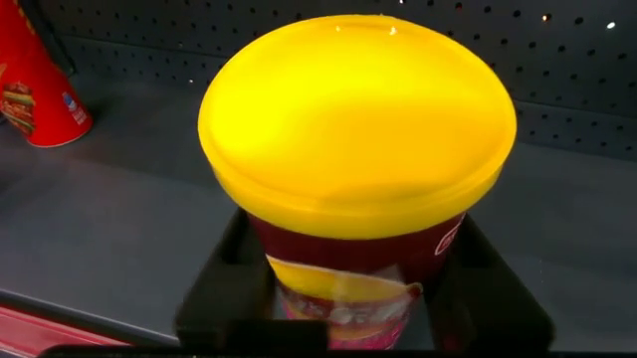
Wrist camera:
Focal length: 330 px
**Question:** How long would a straight line from the surface at (62,201) to the surface at (207,219) be? Answer in inches.
**Answer:** The straight-line distance between the surface at (62,201) and the surface at (207,219) is 5.3 inches.

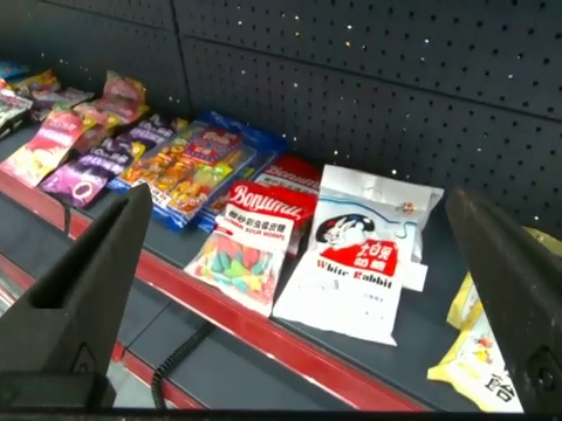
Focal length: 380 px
**Question:** How long would a straight line from the surface at (205,20) to the surface at (242,197) be? Answer in inches.
**Answer:** The straight-line distance between the surface at (205,20) and the surface at (242,197) is 11.3 inches.

